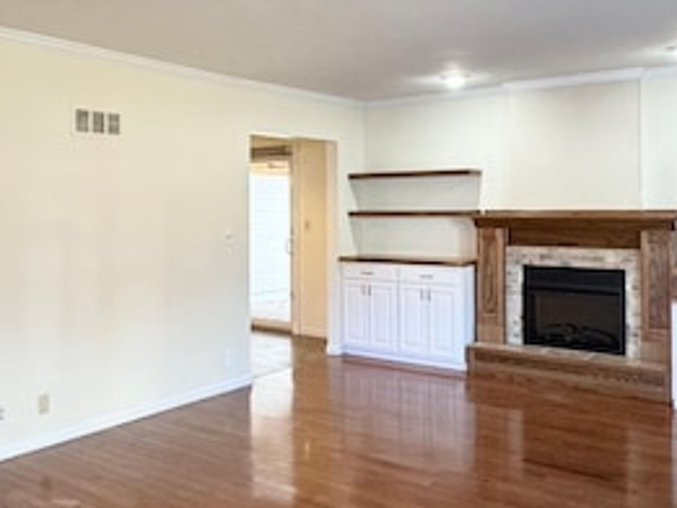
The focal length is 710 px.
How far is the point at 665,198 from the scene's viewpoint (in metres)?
6.02

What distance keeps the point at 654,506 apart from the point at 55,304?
11.9 ft

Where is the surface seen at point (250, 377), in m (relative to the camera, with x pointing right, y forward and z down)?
(-0.80, 6.25, 1.07)

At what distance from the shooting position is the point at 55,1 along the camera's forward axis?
356 centimetres

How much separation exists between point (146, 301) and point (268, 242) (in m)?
5.24

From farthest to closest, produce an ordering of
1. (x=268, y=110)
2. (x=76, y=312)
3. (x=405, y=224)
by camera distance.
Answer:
1. (x=405, y=224)
2. (x=268, y=110)
3. (x=76, y=312)

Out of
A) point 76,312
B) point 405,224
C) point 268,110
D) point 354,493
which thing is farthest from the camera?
point 405,224

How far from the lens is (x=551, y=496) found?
12.7ft

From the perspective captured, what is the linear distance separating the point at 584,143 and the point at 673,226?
1041mm

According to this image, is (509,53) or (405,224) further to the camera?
(405,224)

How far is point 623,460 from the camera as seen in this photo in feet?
14.6

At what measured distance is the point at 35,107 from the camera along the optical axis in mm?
4317

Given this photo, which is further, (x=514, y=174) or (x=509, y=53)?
(x=514, y=174)

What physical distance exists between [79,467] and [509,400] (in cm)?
328

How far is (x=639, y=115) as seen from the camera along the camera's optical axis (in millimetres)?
6081

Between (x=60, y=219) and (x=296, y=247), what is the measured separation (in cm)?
406

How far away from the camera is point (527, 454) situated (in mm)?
4502

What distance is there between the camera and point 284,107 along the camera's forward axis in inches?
255

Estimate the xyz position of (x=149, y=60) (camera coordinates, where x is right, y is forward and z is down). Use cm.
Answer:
(-138, 500, -140)

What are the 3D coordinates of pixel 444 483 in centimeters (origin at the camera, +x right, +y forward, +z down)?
(56, 401, 126)

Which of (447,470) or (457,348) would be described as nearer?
(447,470)

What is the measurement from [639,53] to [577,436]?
278 cm

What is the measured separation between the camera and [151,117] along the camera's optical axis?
16.7 feet
